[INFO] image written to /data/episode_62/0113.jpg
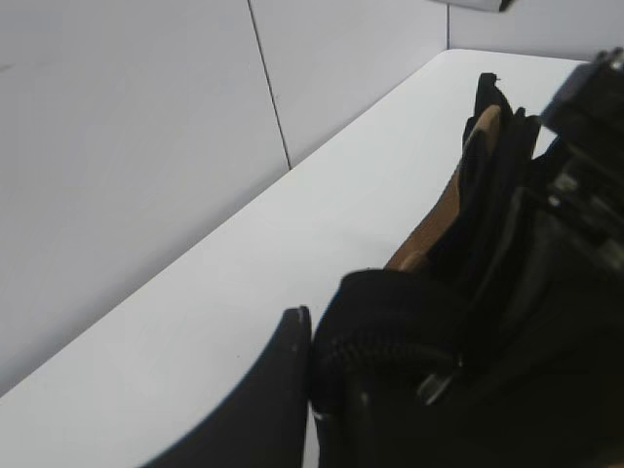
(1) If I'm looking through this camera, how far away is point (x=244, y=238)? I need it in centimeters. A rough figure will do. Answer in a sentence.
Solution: Its depth is about 51 cm.
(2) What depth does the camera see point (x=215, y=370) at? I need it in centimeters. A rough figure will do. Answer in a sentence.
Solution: It's roughly 38 cm from the lens.
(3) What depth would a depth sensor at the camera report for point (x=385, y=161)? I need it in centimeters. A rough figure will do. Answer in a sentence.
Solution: I'd say 59 cm.
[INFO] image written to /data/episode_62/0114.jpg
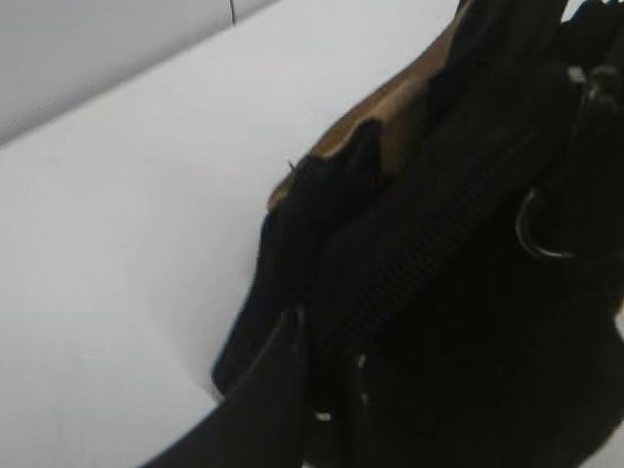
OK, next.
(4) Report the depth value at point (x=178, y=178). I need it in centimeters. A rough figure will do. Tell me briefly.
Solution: Roughly 39 cm.
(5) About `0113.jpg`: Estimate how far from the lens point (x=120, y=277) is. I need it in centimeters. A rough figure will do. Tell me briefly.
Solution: Approximately 47 cm.
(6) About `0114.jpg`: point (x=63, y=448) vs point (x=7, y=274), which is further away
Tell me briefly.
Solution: point (x=7, y=274)
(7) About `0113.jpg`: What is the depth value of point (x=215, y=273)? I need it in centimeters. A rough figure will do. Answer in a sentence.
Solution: I'd estimate 47 cm.
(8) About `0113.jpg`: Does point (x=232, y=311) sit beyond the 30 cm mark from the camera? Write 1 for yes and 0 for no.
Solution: 1
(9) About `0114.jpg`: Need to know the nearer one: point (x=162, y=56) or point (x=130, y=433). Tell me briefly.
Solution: Closer: point (x=130, y=433)
